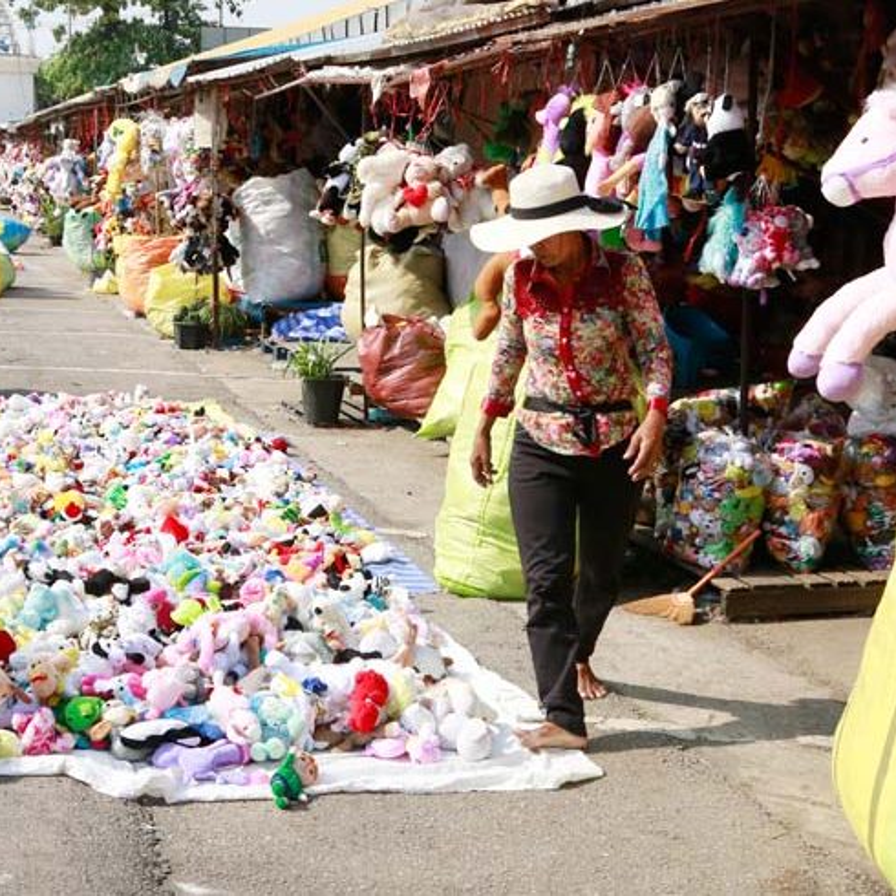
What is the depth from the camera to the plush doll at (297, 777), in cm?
457.8
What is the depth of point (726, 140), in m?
6.285
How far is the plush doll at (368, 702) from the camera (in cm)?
500.8
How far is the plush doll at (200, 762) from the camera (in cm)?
471.9
